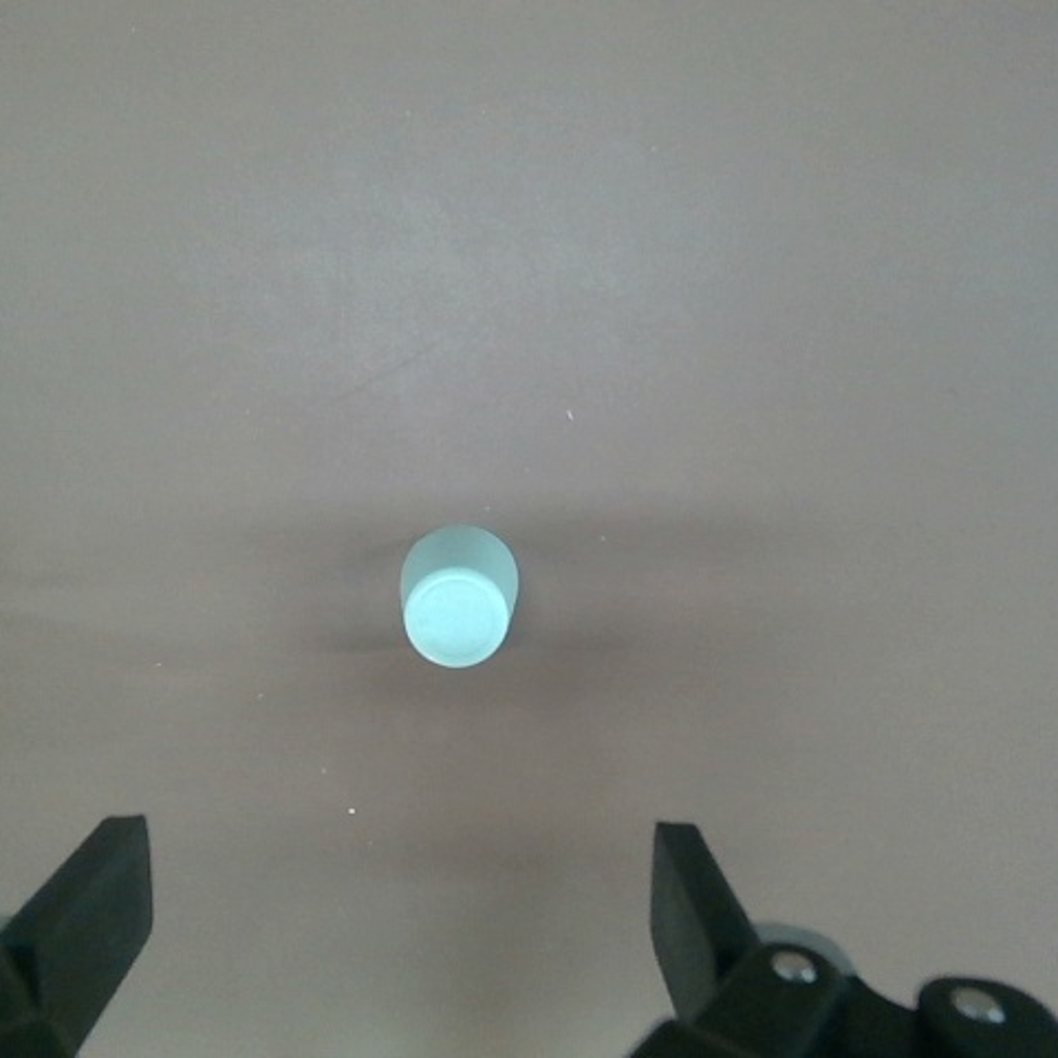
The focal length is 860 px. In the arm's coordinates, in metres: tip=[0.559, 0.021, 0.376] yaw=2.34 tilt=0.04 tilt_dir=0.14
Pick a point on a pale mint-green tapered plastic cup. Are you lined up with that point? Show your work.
Pale mint-green tapered plastic cup: pixel (457, 571)
Spot straight below the gripper: (453, 559)
Error right in the image ≈ 0.002 m
Error up in the image ≈ -0.004 m
Image right, in the arm's axes = (cos(yaw), sin(yaw)) = (cos(2.34), sin(2.34)) = (-0.696, 0.718)
Image up, in the arm's axes = (-sin(yaw), cos(yaw)) = (-0.718, -0.696)
Move = error right × image right + error up × image up = 0.002 × (-0.696, 0.718) + (-0.004) × (-0.718, -0.696) = (0.001, 0.004) m
New position = tip + move = (0.559, 0.021) + (0.001, 0.004) = (0.560, 0.025) m
Length of the move = √(0.001² + 0.004²) = 0.004 m
Lined up (within 0.02 m)? 0.004 < 0.02, so yes
